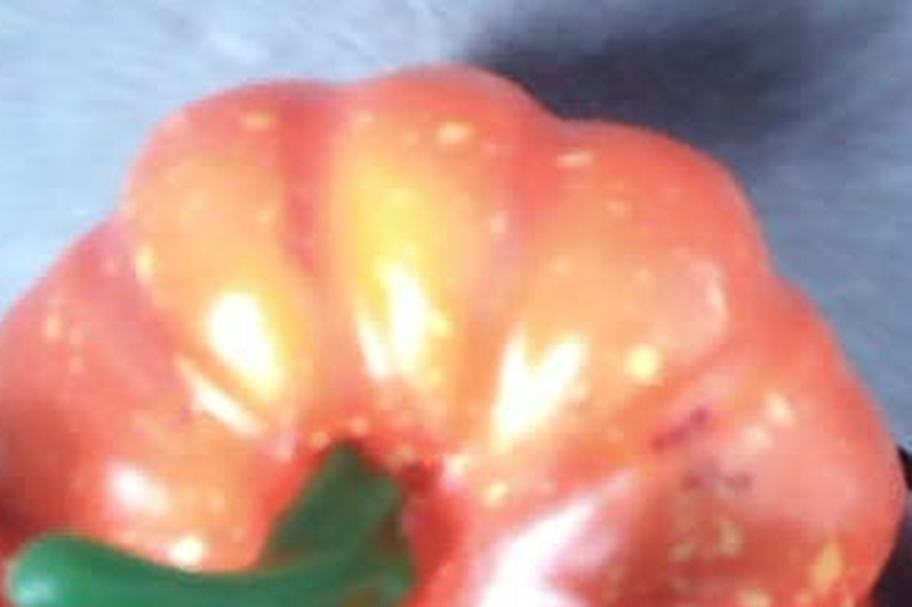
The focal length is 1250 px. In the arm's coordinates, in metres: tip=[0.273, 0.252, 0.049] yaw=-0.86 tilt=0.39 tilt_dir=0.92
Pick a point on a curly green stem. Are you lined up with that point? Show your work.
Curly green stem: pixel (223, 580)
Where the gripper would land: (422, 448)
Error right in the picture ≈ -0.008 m
Error up in the picture ≈ 0.002 m
Picture right, in the arm's axes = (cos(yaw), sin(yaw)) = (cos(-0.86), sin(-0.86)) = (0.652, -0.758)
Picture up, in the arm's axes = (-sin(yaw), cos(yaw)) = (0.758, 0.652)
Move = error right * picture right + error up * picture up = -0.008 * (0.652, -0.758) + 0.002 * (0.758, 0.652) = (-0.004, 0.007) m
Target = tip + move = (0.273, 0.252) + (-0.004, 0.007) = (0.269, 0.259) m
Length of the move = sqrt((-0.004)^2 + 0.007^2) = 0.008 m
Lined up (within 0.02 m)? 0.008 < 0.02, so yes
